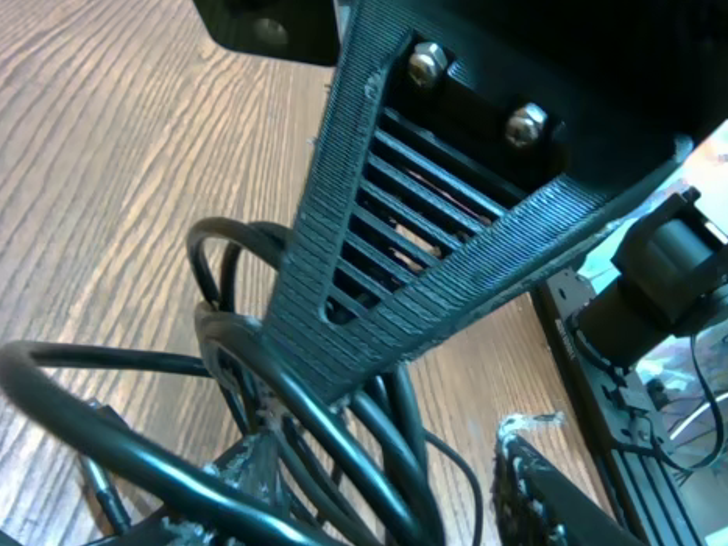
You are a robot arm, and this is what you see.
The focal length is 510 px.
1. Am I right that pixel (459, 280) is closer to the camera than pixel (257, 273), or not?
Yes.
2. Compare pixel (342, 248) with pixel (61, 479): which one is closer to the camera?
Pixel (342, 248).
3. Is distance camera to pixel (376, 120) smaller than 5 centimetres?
No.
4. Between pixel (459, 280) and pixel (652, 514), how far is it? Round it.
About 35 centimetres.
